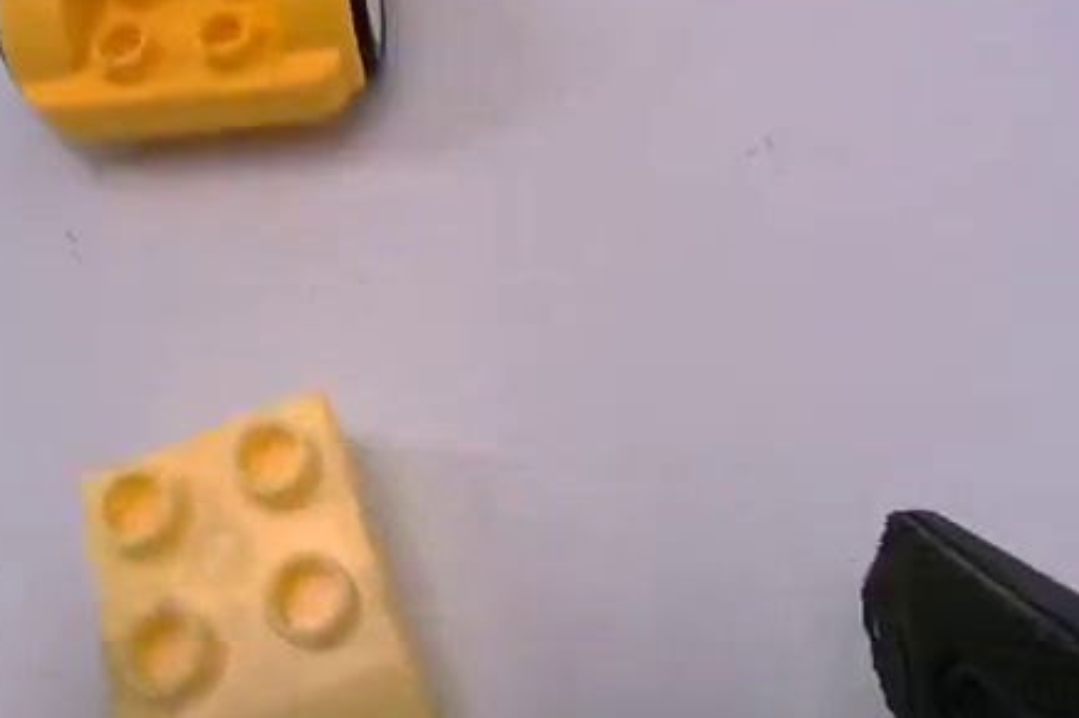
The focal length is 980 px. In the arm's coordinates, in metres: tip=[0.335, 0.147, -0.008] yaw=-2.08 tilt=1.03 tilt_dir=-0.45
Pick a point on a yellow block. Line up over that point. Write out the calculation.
Yellow block: at (275, 667)
Where the gripper would land: (456, 633)
Offset right in the picture ≈ -0.018 m
Offset up in the picture ≈ -0.007 m
Picture right, in the arm's axes = (cos(yaw), sin(yaw)) = (cos(-2.08), sin(-2.08)) = (-0.487, -0.873)
Picture up, in the arm's axes = (-sin(yaw), cos(yaw)) = (0.873, -0.487)
Move = offset right * picture right + offset up * picture up = -0.018 * (-0.487, -0.873) + (-0.007) * (0.873, -0.487) = (0.003, 0.019) m
New position = tip + move = (0.335, 0.147) + (0.003, 0.019) = (0.338, 0.166) m
Distance to move = sqrt(0.003^2 + 0.019^2) = 0.019 m
Already lined up (within 0.02 m)? 0.019 < 0.02, so yes
